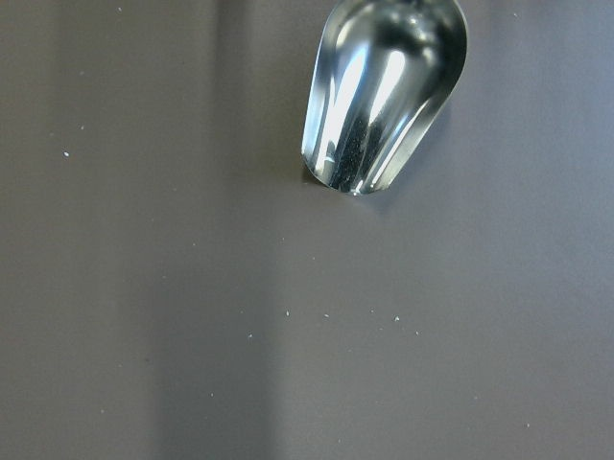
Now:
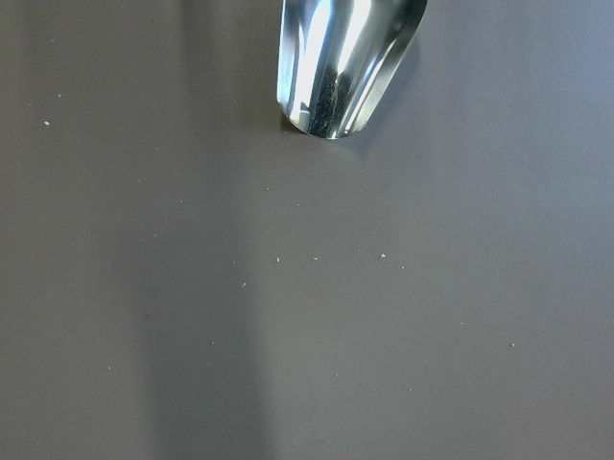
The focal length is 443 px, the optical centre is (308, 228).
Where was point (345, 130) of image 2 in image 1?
[369, 187]
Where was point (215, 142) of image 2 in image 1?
[234, 187]
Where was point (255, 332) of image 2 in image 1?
[257, 387]
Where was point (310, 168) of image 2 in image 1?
[329, 221]
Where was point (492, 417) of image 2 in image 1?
out of view
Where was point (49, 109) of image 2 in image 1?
[70, 140]
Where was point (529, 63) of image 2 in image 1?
[561, 133]
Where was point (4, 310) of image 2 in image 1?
[1, 340]
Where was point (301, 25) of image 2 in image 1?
[333, 77]
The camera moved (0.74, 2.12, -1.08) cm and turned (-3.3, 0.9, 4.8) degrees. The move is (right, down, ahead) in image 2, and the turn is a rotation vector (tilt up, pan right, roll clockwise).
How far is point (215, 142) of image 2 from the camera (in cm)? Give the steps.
In image 1: (234, 187)
Lens distortion: small
Without the rotation = (234, 187) rotated by (3.3, -0.9, -4.8) degrees = (222, 168)
Shift in y = 168 - 142 = 26 px
Pixels from centre = 168 - 228 = -60 px
Depth = (focal length * move down - pixels from centre * move ahead) / shift = (443 * 2.12 - (-60) * (-1.08)) / 26 = (939.16 - 64.8) / 26 = 874.36 / 26 = 33.6 cm
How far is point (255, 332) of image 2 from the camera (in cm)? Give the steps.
In image 1: (257, 387)
Lens distortion: small
Without the rotation = (257, 387) rotated by (3.3, -0.9, -4.8) degrees = (263, 363)
Shift in y = 363 - 332 = 31 px
Pixels from centre = 363 - 228 = 135 px
Depth = (focal length * move down - pixels from centre * move ahead) / shift = (443 * 2.12 - 135 * (-1.08)) / 31 = (939.16 - (-145.8)) / 31 = 1084.96 / 31 = 35.0 cm
